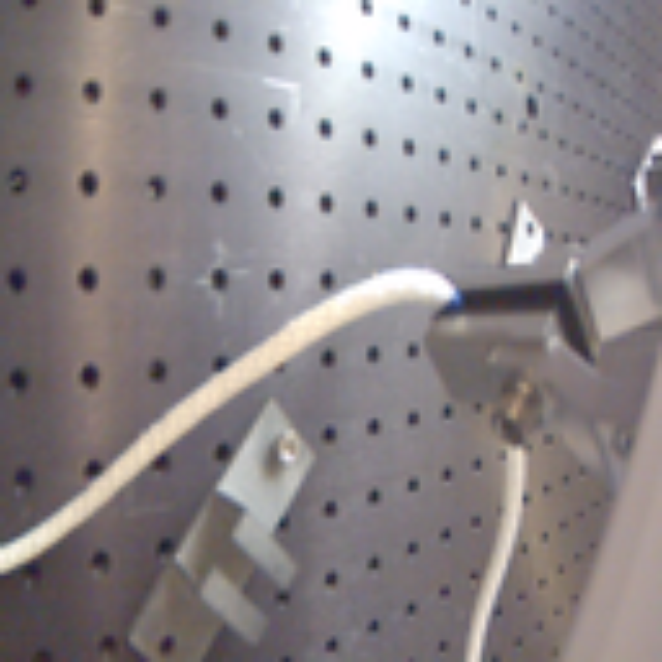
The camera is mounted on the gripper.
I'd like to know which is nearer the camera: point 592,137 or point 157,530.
point 157,530

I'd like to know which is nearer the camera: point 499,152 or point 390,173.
point 390,173

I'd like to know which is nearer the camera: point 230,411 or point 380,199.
point 230,411

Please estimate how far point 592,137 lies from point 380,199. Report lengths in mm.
roughly 223 mm

